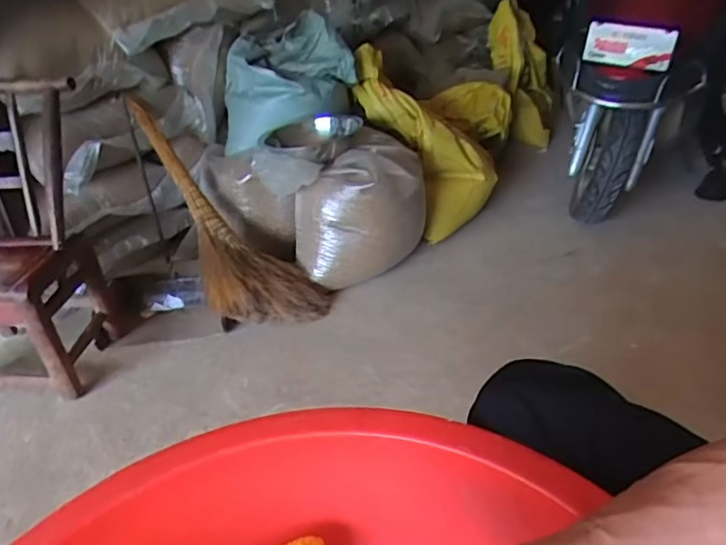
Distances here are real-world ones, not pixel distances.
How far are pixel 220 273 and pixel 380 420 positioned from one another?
1.022 m

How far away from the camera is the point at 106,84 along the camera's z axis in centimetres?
146.0

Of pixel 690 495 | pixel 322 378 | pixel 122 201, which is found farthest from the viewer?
pixel 122 201

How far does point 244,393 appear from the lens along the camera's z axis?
119.9 cm

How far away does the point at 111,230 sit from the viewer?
161.7 centimetres

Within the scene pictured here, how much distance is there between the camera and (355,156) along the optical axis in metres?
1.473

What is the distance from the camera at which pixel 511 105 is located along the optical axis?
257.5 centimetres

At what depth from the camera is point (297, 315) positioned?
141.8 cm

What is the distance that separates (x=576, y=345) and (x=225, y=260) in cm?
89.0

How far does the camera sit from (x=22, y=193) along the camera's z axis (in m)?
1.251

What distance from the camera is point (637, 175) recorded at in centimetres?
179.3

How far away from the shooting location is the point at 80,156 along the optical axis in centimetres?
145.6

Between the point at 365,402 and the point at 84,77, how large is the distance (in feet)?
3.547

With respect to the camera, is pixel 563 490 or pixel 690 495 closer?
pixel 690 495

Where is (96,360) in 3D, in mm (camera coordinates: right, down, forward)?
(-644, 212, 1344)

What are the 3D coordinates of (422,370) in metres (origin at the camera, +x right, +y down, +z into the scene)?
(0.133, 0.220, 1.244)

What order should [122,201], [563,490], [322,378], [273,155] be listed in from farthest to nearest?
[122,201]
[273,155]
[322,378]
[563,490]

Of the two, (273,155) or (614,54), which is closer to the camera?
(273,155)

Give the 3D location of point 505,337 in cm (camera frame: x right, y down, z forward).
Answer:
(33.9, 15.5, 132.7)

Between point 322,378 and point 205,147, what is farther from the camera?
point 205,147

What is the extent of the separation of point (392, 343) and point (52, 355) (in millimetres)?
762

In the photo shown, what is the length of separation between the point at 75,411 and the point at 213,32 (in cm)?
102.3

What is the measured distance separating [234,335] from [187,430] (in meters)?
0.301
